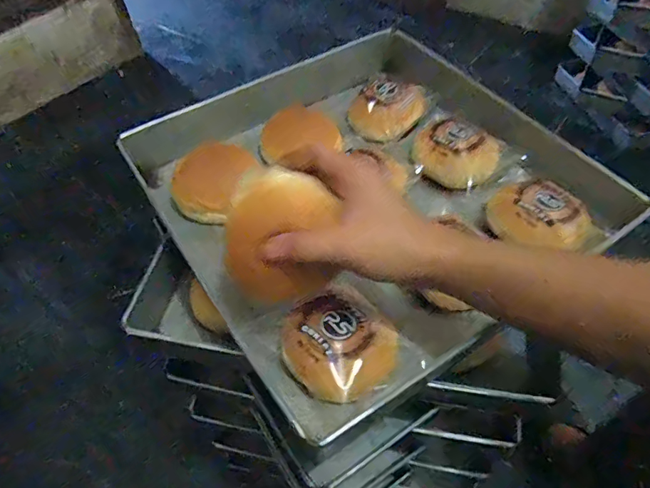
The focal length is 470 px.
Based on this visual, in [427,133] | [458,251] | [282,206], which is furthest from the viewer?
[427,133]

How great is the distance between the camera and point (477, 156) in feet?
1.74

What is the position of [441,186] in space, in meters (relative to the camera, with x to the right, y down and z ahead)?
(0.137, -0.068, 0.553)

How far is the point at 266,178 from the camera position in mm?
363

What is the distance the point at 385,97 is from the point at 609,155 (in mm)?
259

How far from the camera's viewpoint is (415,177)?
53.7 centimetres

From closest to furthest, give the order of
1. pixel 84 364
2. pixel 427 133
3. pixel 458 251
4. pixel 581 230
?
1. pixel 458 251
2. pixel 581 230
3. pixel 427 133
4. pixel 84 364

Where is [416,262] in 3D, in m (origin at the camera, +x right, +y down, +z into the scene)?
(0.064, 0.013, 0.330)

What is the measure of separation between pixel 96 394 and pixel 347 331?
611 mm

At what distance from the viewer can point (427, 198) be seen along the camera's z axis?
534 mm

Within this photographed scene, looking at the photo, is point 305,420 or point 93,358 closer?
point 305,420

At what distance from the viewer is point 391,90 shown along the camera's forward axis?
59.4 cm

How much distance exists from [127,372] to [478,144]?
686 mm

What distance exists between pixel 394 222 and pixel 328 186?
6.0cm

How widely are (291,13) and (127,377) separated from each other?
2.142ft

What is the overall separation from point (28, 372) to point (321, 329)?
0.63 metres

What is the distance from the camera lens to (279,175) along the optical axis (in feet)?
1.19

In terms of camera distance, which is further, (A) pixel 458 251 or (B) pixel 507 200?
(B) pixel 507 200

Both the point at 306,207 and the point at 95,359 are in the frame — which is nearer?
the point at 306,207

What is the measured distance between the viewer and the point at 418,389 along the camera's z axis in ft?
1.32

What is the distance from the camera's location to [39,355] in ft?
2.56

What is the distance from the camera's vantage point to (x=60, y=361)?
0.79 metres

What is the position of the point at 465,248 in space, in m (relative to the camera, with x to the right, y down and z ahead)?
(0.097, 0.003, 0.326)
